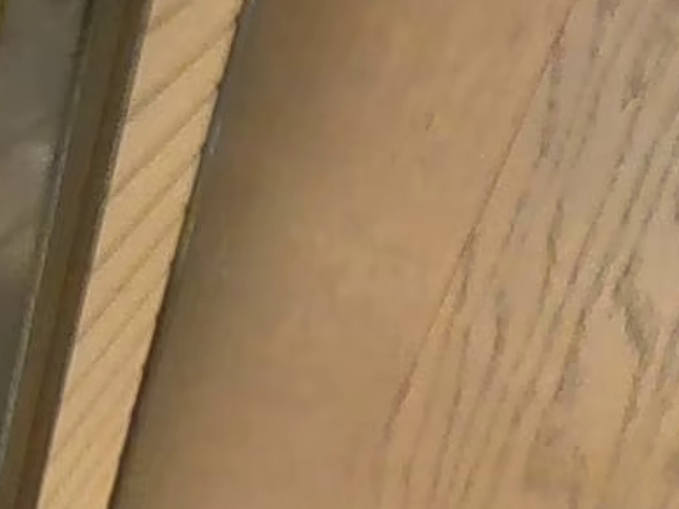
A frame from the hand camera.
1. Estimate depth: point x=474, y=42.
0.41 meters
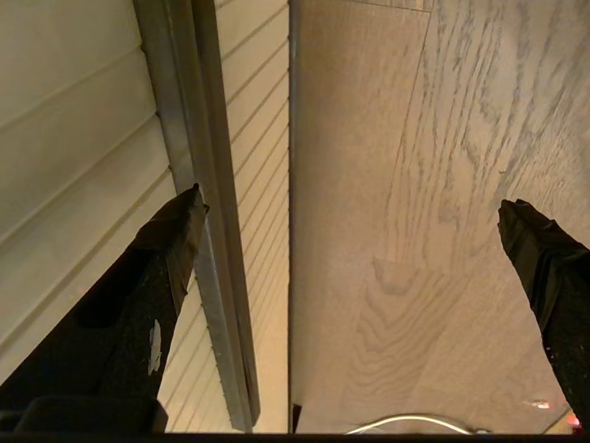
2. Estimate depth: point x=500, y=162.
0.39 meters
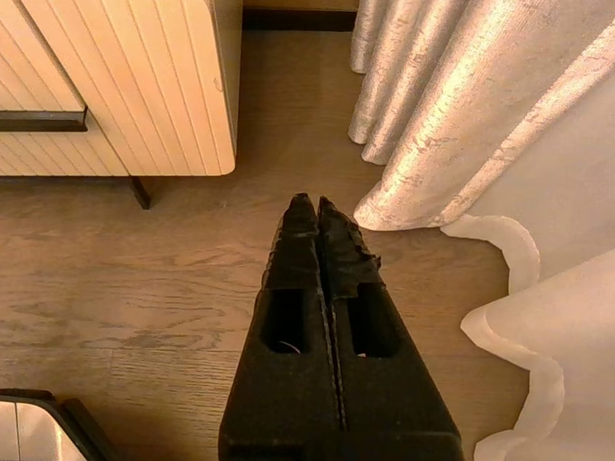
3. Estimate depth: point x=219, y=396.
0.60 meters
